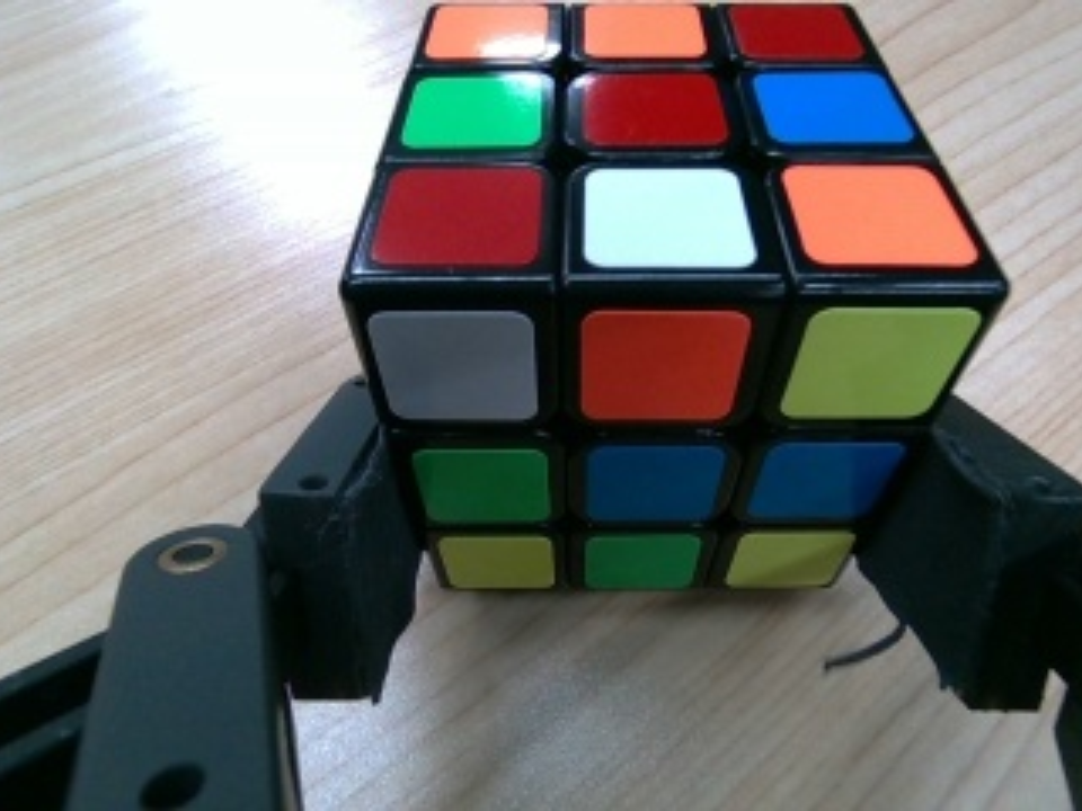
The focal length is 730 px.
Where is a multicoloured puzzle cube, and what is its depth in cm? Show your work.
Pixel: (674, 278)
Edges: (343, 295), (1002, 295)
Apparent span = 1002 - 343 = 659 px
Real span ~ 5.6 cm
Distance from the camera = focal length * real span / apparent span = 730 * 5.6 / 659 = 6.2 cm
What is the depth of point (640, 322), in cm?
6.4
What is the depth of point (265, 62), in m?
0.187
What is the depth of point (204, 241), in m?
0.153
